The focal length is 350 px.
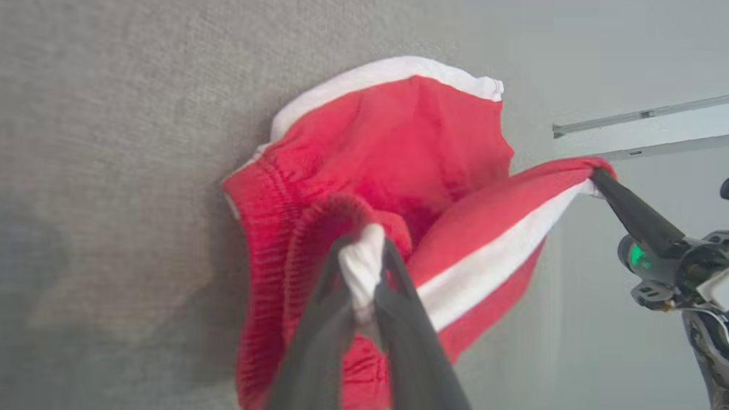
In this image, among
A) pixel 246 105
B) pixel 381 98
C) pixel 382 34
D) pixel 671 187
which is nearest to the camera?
pixel 246 105

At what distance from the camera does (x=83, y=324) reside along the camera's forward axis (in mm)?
99

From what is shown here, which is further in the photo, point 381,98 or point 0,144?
point 381,98

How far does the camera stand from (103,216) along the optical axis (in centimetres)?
10.5

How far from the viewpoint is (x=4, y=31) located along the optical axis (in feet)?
0.30

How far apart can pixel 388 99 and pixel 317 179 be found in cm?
7.0

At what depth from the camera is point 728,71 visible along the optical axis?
0.85 m

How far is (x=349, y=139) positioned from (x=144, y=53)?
8.3 centimetres

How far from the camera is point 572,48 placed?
2.700ft

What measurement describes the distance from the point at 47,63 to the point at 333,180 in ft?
0.32

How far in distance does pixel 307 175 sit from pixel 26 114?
8.8 centimetres

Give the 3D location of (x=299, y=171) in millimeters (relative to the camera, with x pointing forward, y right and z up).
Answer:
(144, -26, 14)

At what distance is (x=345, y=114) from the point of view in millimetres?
169

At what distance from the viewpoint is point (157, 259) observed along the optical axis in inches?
4.58

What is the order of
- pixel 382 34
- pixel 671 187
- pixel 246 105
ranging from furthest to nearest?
pixel 671 187
pixel 382 34
pixel 246 105

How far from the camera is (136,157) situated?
0.11 metres

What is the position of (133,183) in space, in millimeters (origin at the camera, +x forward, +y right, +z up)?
(112, -74, 7)

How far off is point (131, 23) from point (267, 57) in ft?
0.18

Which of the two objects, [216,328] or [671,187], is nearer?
[216,328]

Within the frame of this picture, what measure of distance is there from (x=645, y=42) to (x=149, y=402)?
107.3cm

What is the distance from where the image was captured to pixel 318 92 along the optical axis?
16.6 cm

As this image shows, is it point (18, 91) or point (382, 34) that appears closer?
point (18, 91)

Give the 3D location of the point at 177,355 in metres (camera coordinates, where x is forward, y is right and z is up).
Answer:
(0.120, -0.065, -0.052)
